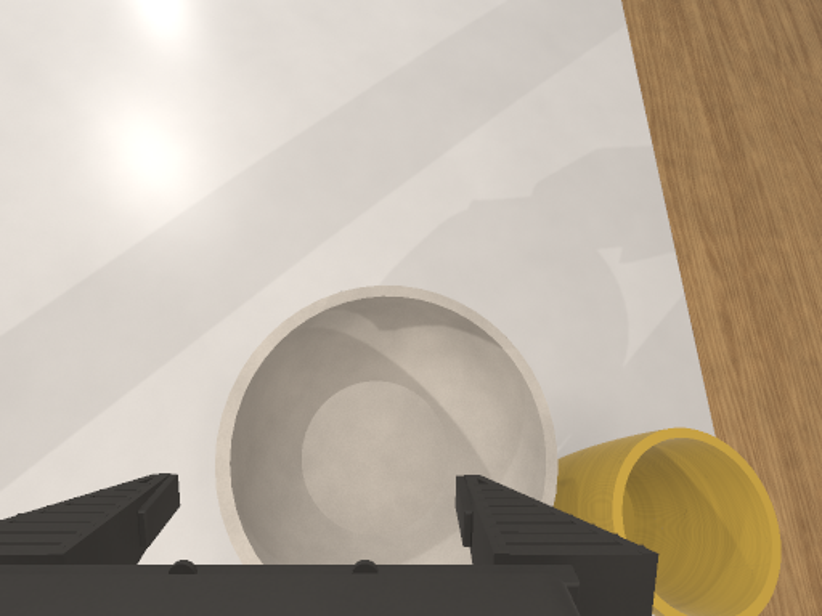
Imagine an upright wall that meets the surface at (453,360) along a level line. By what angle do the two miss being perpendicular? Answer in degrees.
65°
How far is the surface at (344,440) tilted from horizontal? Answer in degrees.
0°
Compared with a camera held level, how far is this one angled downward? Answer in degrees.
67°
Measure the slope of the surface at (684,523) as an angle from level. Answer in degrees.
86°
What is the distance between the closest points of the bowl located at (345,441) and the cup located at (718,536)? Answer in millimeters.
14 mm
